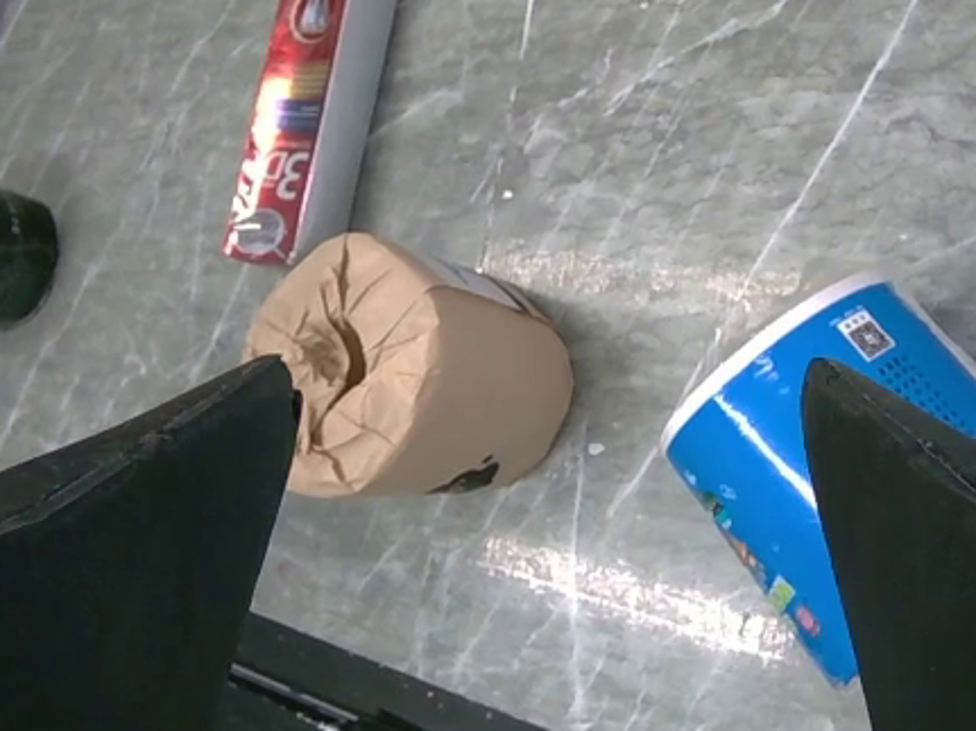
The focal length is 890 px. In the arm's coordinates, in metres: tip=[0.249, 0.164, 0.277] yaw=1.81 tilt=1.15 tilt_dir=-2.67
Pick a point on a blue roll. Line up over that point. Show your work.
Blue roll: at (732, 440)
Spot straight below the gripper: (788, 422)
Offset right in the picture ≈ -0.020 m
Offset up in the picture ≈ -0.005 m
Picture right, in the arm's axes = (cos(yaw), sin(yaw)) = (cos(1.81), sin(1.81)) = (-0.237, 0.972)
Picture up, in the arm's axes = (-sin(yaw), cos(yaw)) = (-0.972, -0.237)
Move = offset right * picture right + offset up * picture up = -0.020 * (-0.237, 0.972) + (-0.005) * (-0.972, -0.237) = (0.010, -0.018) m
Goal = tip + move = (0.249, 0.164) + (0.010, -0.018) = (0.259, 0.146) m
Distance to move = sqrt(0.010^2 + (-0.018)^2) = 0.021 m
Lined up before the move (within 0.02 m)? 0.021 >= 0.02, so no
